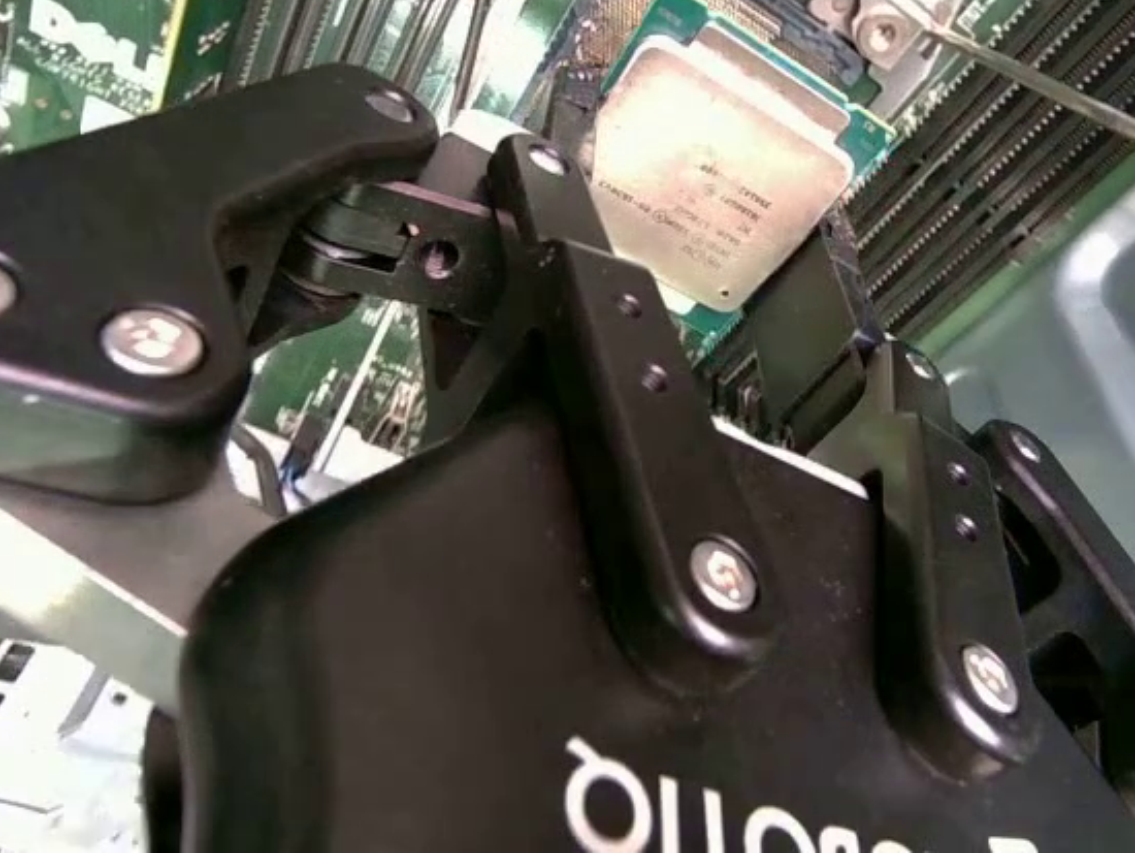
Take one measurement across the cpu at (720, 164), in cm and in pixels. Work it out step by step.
Actual size ≈ 4.5 cm
Edges: (607, 84), (809, 228)
Size in pixels = √((809 - 607)² + (228 - 84)²) = 248 px
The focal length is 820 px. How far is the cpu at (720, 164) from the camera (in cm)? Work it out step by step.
Distance from the camera = focal length × actual size / size in pixels = 820 × 4.5 / 248 = 14.9 cm
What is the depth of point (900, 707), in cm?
7.2
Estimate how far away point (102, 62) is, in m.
0.161
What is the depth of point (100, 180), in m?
0.071
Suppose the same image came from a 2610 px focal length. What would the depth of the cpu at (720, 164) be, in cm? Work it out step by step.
Distance from the camera = focal length × actual size / size in pixels = 2610 × 4.5 / 248 = 47.4 cm
